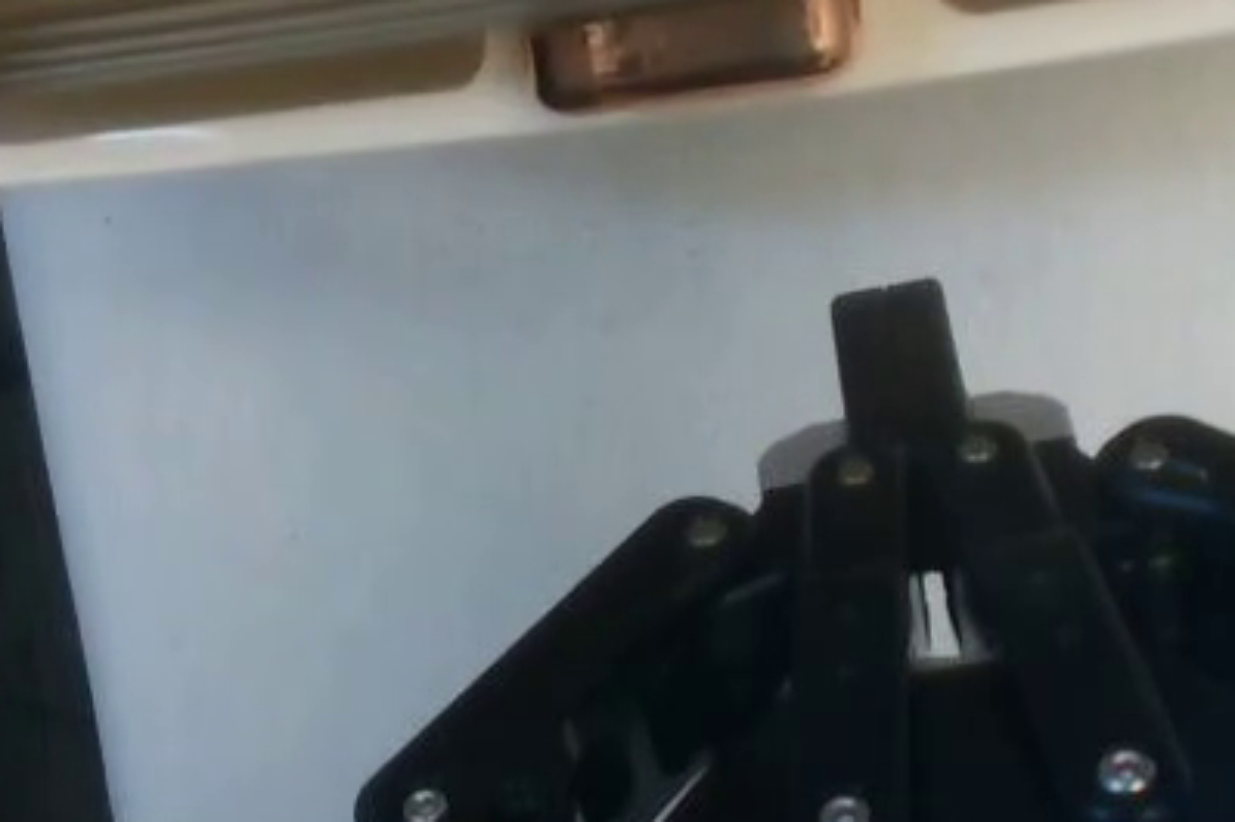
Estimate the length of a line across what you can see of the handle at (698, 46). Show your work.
Actual span: about 4.2 cm
Endpoints: (535, 70), (857, 23)
Span in pixels = sqrt((857 - 535)^2 + (70 - 23)^2) = 325 px
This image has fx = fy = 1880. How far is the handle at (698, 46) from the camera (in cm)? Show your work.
Depth = focal length * actual span / span in pixels = 1880 * 4.2 / 325 = 24.3 cm
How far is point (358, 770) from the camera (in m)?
0.482
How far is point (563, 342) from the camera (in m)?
0.424
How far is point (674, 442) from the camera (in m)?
0.428
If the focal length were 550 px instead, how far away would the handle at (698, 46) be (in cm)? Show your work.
Depth = focal length * actual span / span in pixels = 550 * 4.2 / 325 = 7.1 cm
